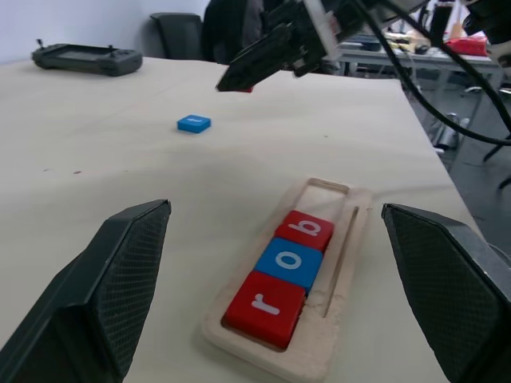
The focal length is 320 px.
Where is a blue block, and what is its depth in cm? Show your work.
Position in the image: (288, 261)
Opposite edges: (265, 250), (316, 273)
Span in pixels = sqrt((316 - 265)^2 + (273 - 250)^2) = 56 px
Actual span ≈ 3.4 cm
Depth = focal length * actual span / span in pixels = 320 * 3.4 / 56 = 19.4 cm
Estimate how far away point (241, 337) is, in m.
0.150
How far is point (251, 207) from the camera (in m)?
0.260
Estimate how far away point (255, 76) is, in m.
0.258
